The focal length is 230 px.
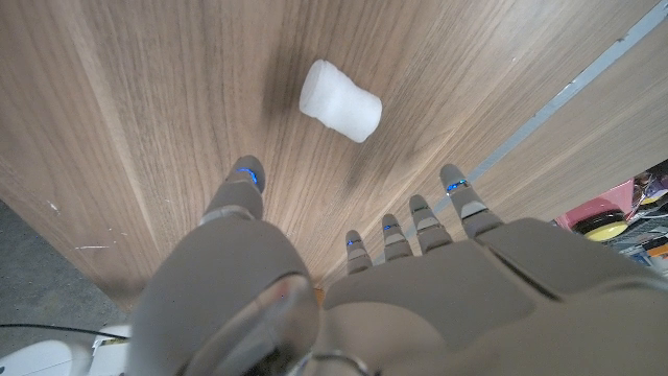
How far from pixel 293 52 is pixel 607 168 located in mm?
429

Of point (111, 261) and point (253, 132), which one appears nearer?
point (253, 132)

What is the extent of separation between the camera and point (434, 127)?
0.712 ft

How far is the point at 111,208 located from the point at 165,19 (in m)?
0.207

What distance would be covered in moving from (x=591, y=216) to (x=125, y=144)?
775 mm

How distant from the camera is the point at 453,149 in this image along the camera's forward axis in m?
0.243

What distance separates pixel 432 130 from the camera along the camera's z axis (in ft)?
0.718

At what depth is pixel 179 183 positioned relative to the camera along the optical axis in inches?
8.95

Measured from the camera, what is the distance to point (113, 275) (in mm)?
359

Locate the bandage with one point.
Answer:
[341,100]

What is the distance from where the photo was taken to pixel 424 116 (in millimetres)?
205

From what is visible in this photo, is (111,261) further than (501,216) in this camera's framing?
No

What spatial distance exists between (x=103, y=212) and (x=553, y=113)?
46.6cm

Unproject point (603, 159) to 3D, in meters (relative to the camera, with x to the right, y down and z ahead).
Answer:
(0.340, -0.047, 0.293)

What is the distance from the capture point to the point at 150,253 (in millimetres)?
324

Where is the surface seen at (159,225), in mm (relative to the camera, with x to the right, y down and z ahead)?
(-209, 28, 275)

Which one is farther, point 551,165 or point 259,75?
point 551,165

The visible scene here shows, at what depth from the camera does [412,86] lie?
0.181 m
